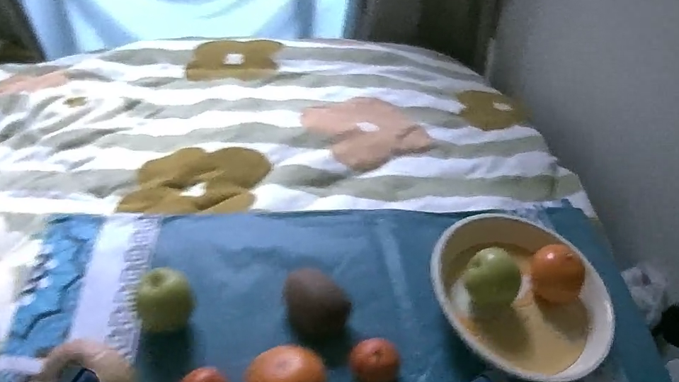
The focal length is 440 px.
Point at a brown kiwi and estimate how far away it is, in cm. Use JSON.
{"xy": [318, 307], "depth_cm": 34.0}
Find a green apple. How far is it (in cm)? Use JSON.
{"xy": [165, 297], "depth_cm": 32.6}
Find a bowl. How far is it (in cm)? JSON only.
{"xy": [534, 339], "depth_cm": 35.0}
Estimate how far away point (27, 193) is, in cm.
76.6
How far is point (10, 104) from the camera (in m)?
0.923
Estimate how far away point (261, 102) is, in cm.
97.7
